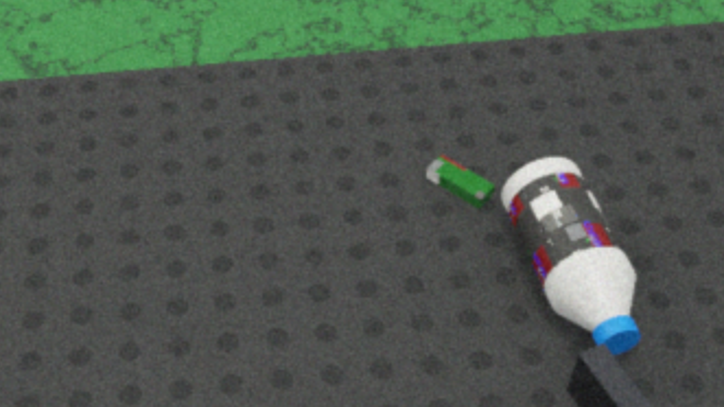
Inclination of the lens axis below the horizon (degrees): 49
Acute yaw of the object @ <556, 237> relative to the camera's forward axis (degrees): 17
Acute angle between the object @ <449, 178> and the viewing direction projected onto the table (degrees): 53
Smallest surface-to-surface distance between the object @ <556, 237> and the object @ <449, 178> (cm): 1.9
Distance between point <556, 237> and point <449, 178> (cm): 12.5
